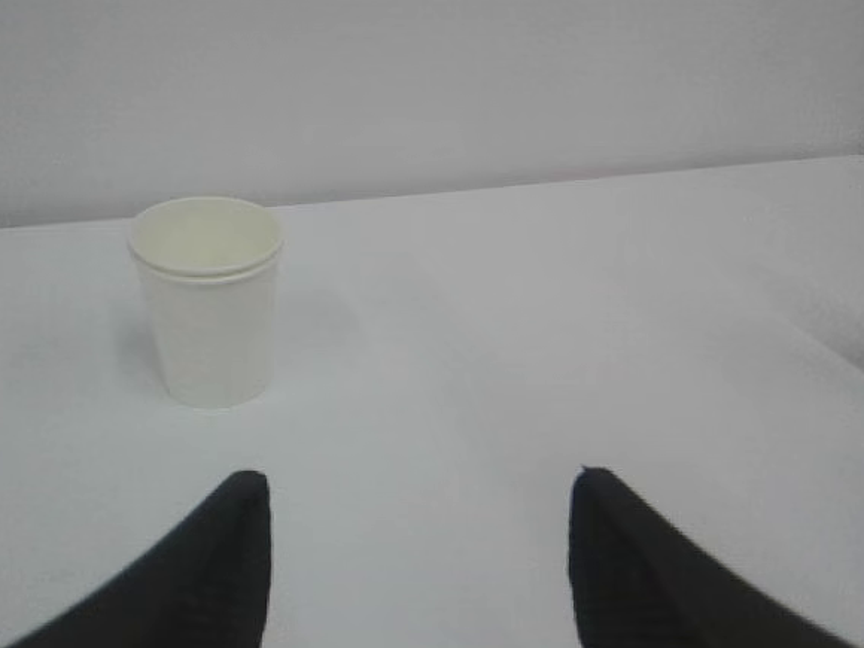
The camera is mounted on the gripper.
Q: I'm curious how wide the paper cup at (204, 252) is.
A: 55 mm
Q: From where this photo was taken, how far away is the paper cup at (204, 252)?
A: 366 mm
Q: How far does the paper cup at (204, 252) extend at its longest?
A: 103 mm
